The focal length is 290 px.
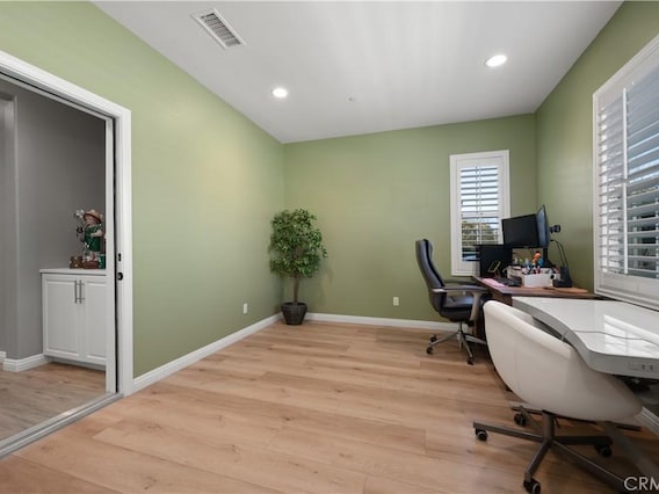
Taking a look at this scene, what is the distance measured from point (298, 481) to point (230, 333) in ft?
7.30

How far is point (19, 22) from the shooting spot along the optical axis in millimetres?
1540

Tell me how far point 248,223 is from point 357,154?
192cm

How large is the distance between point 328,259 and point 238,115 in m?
2.32

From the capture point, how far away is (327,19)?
2.12 meters

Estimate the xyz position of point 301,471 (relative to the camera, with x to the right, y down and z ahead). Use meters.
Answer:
(-0.15, 1.13, 1.46)

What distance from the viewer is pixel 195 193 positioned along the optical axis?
285 centimetres

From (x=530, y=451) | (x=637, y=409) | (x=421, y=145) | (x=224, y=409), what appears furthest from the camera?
(x=421, y=145)

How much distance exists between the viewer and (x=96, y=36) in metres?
1.94

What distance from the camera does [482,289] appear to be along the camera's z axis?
115 inches

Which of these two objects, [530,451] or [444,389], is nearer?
[530,451]

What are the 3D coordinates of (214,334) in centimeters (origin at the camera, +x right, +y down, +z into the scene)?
(-126, 95, 310)

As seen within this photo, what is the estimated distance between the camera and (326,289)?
4.47 meters

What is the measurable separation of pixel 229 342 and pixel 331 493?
2.32m

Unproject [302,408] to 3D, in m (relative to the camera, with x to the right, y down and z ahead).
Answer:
(-0.20, 1.14, 2.03)

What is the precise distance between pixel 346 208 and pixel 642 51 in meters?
3.10

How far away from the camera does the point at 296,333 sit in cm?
384

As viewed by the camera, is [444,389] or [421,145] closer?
[444,389]

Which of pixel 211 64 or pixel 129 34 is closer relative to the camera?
pixel 129 34

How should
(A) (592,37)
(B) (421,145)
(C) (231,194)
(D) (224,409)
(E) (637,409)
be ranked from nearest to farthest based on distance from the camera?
(E) (637,409) < (D) (224,409) < (A) (592,37) < (C) (231,194) < (B) (421,145)

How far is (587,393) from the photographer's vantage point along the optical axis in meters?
1.26

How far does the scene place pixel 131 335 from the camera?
7.14ft

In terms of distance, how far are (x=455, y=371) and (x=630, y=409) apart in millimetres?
1490
